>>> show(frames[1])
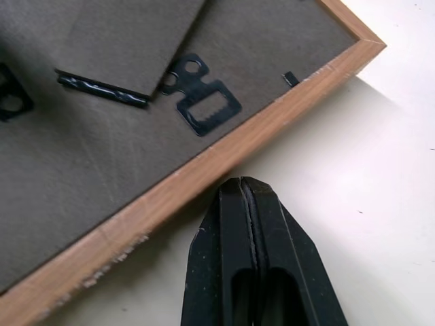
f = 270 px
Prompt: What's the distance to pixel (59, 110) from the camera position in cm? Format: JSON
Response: {"result_cm": 9.0}

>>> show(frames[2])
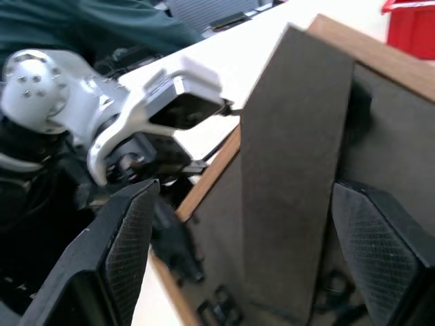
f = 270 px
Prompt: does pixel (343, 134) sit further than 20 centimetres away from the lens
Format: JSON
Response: {"result": false}

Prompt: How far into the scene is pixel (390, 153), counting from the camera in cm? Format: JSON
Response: {"result_cm": 10.4}

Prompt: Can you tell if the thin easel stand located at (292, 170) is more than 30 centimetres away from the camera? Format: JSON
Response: {"result": false}

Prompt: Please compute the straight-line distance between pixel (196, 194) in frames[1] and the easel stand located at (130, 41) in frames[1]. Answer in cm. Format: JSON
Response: {"result_cm": 6.3}

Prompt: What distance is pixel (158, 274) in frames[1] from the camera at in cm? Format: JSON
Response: {"result_cm": 8.5}

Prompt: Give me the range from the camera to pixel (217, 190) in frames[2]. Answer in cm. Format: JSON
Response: {"result_cm": 15.6}

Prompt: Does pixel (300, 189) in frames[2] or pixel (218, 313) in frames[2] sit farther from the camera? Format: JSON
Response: {"result": "pixel (218, 313) in frames[2]"}

